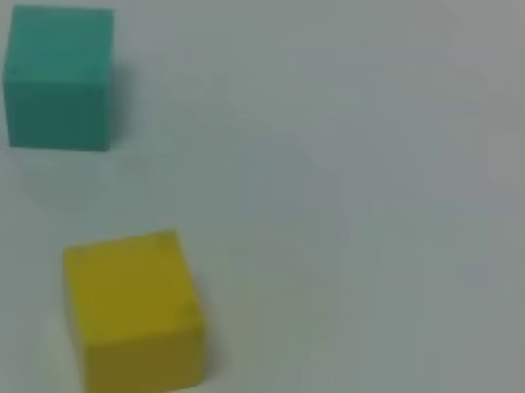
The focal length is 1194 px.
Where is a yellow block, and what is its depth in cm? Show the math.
Location: (134, 315)
Endpoints: (73, 328), (201, 304)
Size in pixels = √((201 − 73)² + (328 − 304)²) = 130 px
True size ≈ 4.4 cm
Distance = focal length × true size / size in pixels = 1194 × 4.4 / 130 = 40.4 cm
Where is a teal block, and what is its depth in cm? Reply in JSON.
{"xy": [62, 77], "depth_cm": 47.0}
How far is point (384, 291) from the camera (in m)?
0.452
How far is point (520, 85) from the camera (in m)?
0.527
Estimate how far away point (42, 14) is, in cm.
49.2
